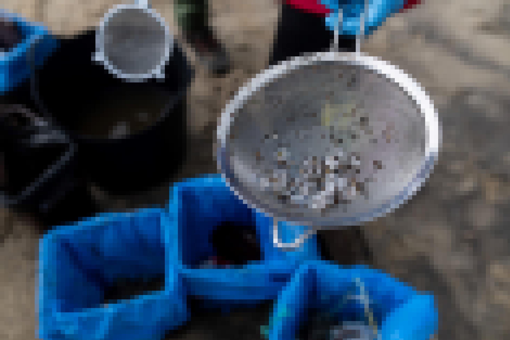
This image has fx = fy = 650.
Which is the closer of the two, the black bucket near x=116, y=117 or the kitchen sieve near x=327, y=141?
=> The kitchen sieve
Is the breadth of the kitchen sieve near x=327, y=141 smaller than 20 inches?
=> Yes
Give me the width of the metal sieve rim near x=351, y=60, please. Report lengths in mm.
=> Approx. 267 millimeters
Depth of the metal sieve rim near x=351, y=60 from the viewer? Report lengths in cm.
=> Approx. 79.0 centimeters
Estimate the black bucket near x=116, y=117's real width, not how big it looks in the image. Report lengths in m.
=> Approx. 0.288 meters
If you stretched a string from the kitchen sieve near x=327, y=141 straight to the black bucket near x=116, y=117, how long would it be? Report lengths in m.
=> Approx. 0.492 meters
